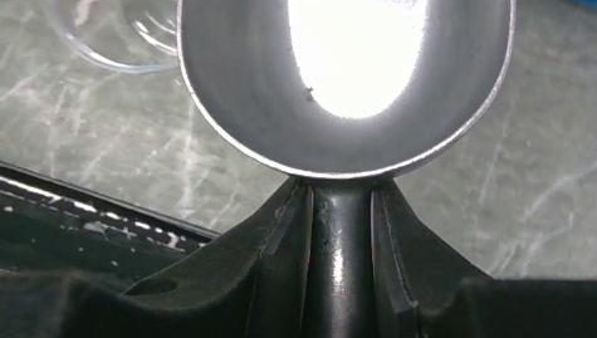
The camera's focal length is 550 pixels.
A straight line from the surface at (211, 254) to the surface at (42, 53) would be 32.2cm long.
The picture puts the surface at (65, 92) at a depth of 36.9cm.
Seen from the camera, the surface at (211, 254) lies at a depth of 9.2cm.
